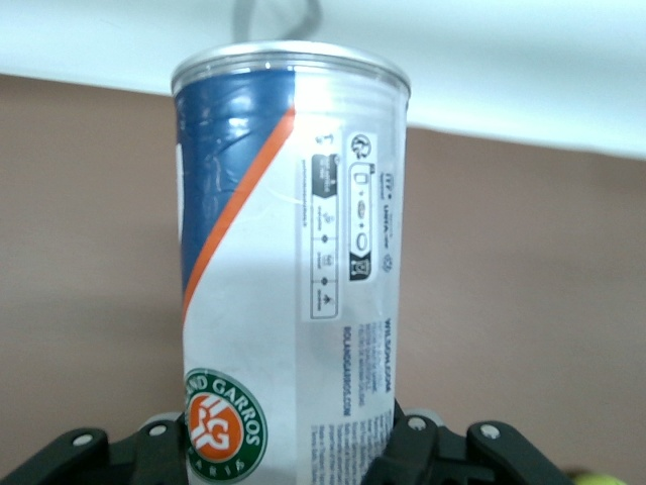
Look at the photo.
Prompt: Tell me how far into the scene the can at <294, 232> sits, measured from the camera. (Unit: centimeters) Tell me briefly.
Response: Relative to the camera, the can at <294, 232> sits at a depth of 10.2 centimetres.

Prompt: Distance of the spot at pixel <356, 28> from the lens, in centimeters? Tell me briefly.
Response: The z-distance from the camera to the spot at pixel <356, 28> is 42.9 centimetres.

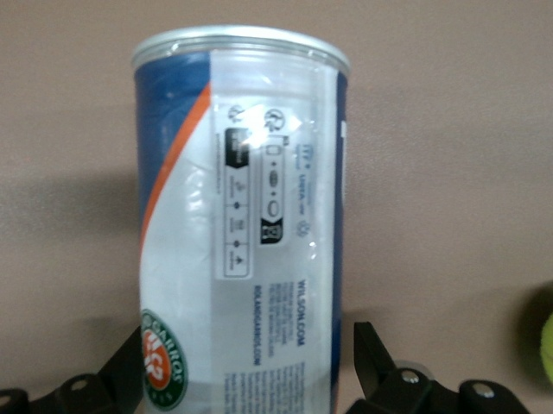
Prompt: Tell me how far into the scene the spot at pixel <268, 309> sits, measured from the camera. (Unit: centimeters) Tell me briefly.
Response: Relative to the camera, the spot at pixel <268, 309> sits at a depth of 9.8 centimetres.

Prompt: Distance of the can at <241, 225> from the lens, in centimeters? Tell me briefly.
Response: The z-distance from the camera to the can at <241, 225> is 9.5 centimetres.

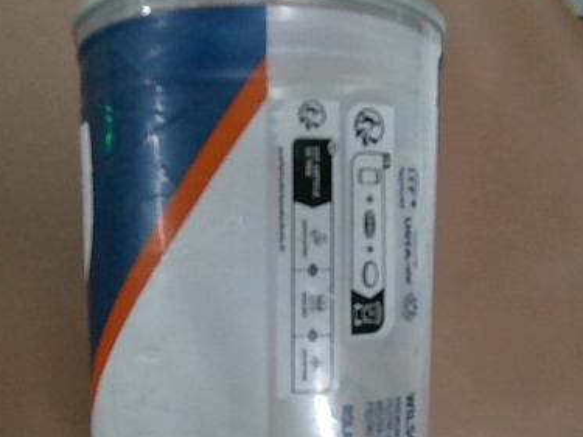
Prompt: Tell me how far into the scene the spot at pixel <279, 132> sits, measured from the camera. (Unit: centimeters) Tell me briefly.
Response: Relative to the camera, the spot at pixel <279, 132> sits at a depth of 9.3 centimetres.

Prompt: Distance of the can at <258, 310> from the lens, in centimeters? Tell me briefly.
Response: The z-distance from the camera to the can at <258, 310> is 9.2 centimetres.

